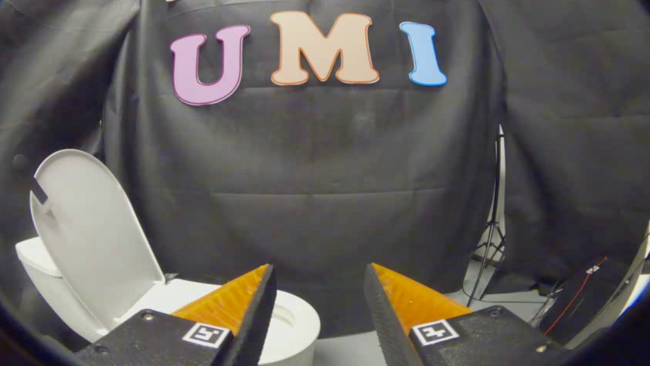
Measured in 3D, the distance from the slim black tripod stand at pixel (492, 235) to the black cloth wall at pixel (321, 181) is 830 mm.
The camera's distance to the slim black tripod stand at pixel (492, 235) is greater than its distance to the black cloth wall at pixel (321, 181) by 197 mm.
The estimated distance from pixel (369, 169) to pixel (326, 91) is 292 mm.
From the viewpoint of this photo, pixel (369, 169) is 720 mm away.
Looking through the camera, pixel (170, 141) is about 655 mm away.
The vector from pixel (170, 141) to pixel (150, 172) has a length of 134 mm.
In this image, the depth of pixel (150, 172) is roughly 652 mm.
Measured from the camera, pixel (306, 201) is 707 mm away.
